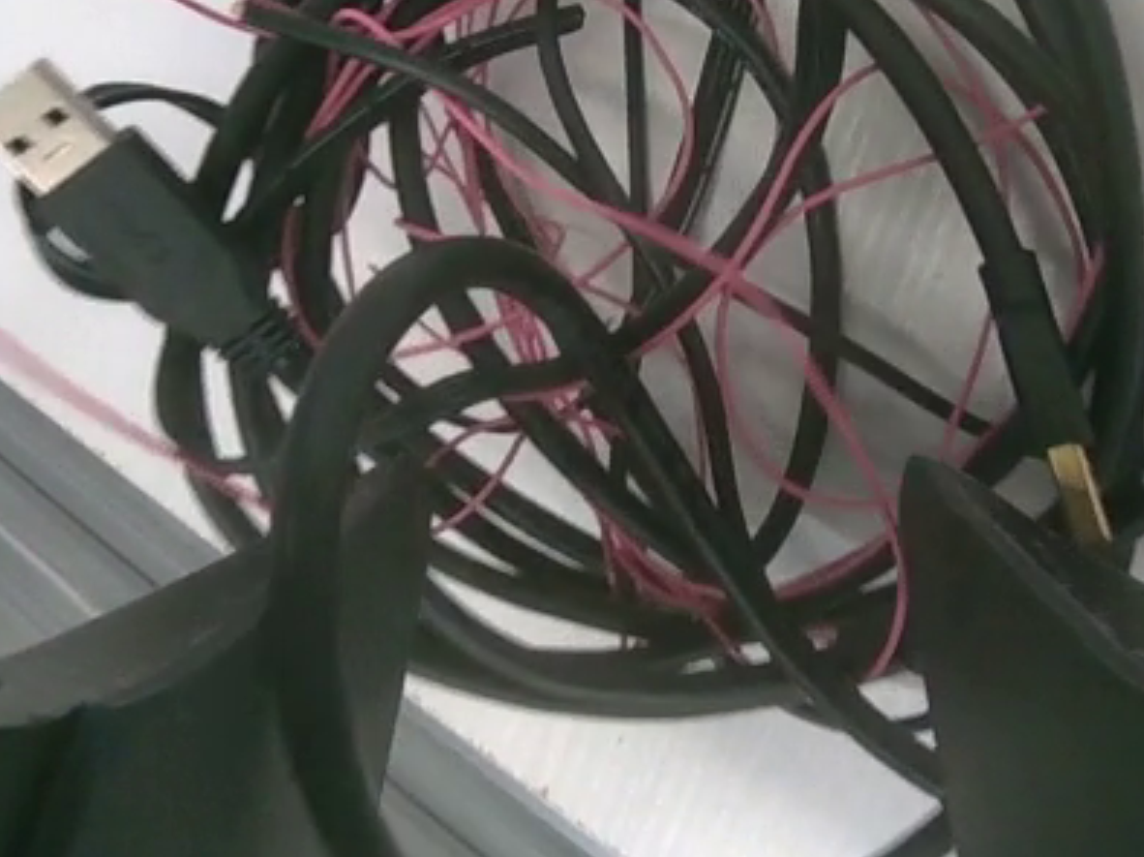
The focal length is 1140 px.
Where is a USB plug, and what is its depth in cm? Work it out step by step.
Location: (36, 120)
Edge pixels: (3, 89), (282, 368)
Span in pixels = sqrt((282 - 3)^2 + (368 - 89)^2) = 395 px
True span ≈ 5.3 cm
Depth = focal length * true span / span in pixels = 1140 * 5.3 / 395 = 15.3 cm
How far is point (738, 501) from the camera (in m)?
0.195
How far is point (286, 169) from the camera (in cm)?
16.9
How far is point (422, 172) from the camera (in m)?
0.196
